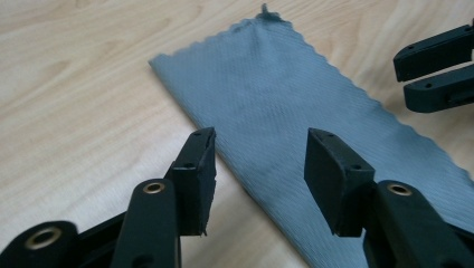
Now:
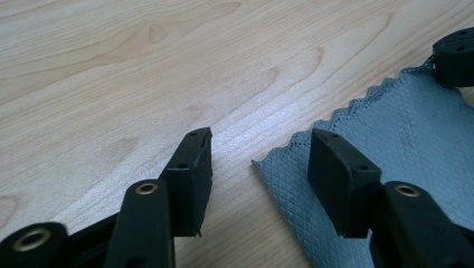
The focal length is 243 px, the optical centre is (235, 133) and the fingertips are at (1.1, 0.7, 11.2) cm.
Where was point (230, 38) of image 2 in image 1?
[137, 3]
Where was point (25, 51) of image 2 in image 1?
out of view
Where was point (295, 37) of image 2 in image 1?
[184, 1]
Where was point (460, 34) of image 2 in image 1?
out of view
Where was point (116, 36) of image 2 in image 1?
[51, 5]
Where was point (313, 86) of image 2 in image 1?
[194, 27]
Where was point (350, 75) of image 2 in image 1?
[220, 19]
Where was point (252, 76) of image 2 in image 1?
[151, 23]
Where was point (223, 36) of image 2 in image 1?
[131, 2]
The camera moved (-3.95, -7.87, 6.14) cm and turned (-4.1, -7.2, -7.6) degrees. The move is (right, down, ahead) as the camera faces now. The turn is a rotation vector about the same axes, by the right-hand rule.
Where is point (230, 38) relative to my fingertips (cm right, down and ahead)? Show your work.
In image 1: (137, 3)
Lens distortion: small
Without the rotation = (137, 3) rotated by (4.1, 7.2, 7.6) degrees = (186, -25)
Disparity in y = -25 - 38 = -63 px
Pixels from centre = -25 - 133 = -158 px
Depth = (focal length * move down - pixels from centre * move ahead) / disparity = (243 * (-7.87) - (-158) * 6.14) / (-63) = (-1912.41 - (-970.12)) / (-63) = -942.29 / (-63) = 15.0 cm
Right of the camera = (x - centre x) * depth / focal length = (230 - 235) * 15.0 / 243 = -0.3 cm
Down from the camera = (y - centre y) * depth / focal length = (38 - 133) * 15.0 / 243 = -5.9 cm
Offset = (right, down, depth) - fingertips = (-0.3, -5.9, 15.0) - (1.1, 0.7, 11.2) = (-1.4, -6.6, 3.8) cm
Between the fingers? no
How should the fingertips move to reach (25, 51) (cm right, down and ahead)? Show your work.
In image 1: out of view, so can't triangulate
Estimated depth ≈ 13.1 cm
Right of the camera ≈ -11.5 cm
Down from the camera ≈ -4.5 cm
Offset = (right, down, depth) - fingertips = (-11.5, -4.5, 13.1) - (1.1, 0.7, 11.2) = (-12.6, -5.2, 1.9) cm
Between the fingers? no
